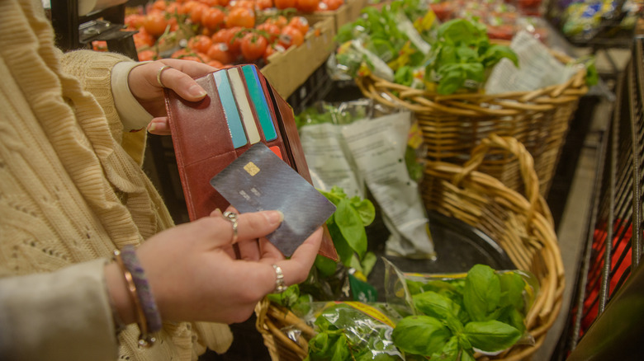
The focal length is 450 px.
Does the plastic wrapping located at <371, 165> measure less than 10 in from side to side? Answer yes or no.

yes

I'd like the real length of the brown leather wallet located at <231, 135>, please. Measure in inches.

8.1 in

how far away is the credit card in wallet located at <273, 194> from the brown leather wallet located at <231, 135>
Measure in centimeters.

6.7 cm

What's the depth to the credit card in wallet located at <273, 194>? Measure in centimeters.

39.1 cm

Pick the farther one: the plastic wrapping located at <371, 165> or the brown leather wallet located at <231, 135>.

the plastic wrapping

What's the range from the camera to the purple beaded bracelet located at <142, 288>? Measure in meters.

0.313 m

